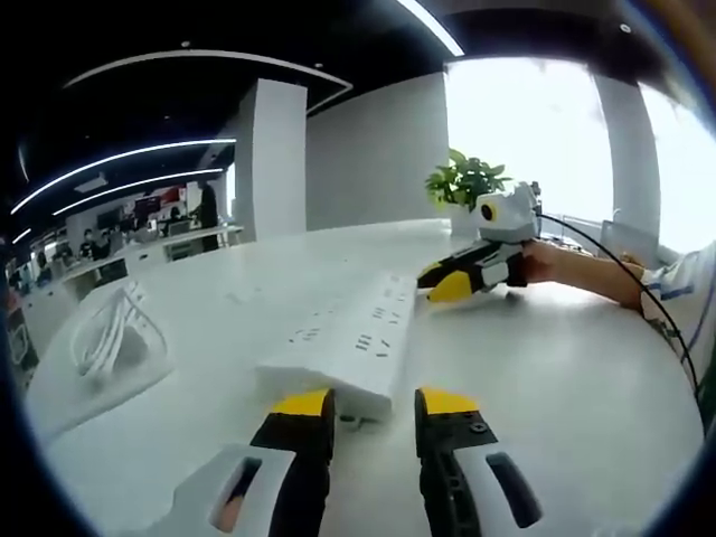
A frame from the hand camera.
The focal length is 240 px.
The distance from the camera to the spot at pixel (336, 137) comes out to 296 cm.
The estimated depth of the spot at pixel (309, 210) from the camera is 371 cm.
Taking depth into account, the spot at pixel (327, 105) and the spot at pixel (557, 332) are 396 cm apart.
Checking the spot at pixel (527, 445) against the spot at pixel (319, 120), the farther from the camera turns out to be the spot at pixel (319, 120).
The camera is separated from the spot at pixel (489, 269) by 24 cm.
Comparing how far the spot at pixel (557, 332) and the spot at pixel (327, 105) are from the camera, the farther is the spot at pixel (327, 105).
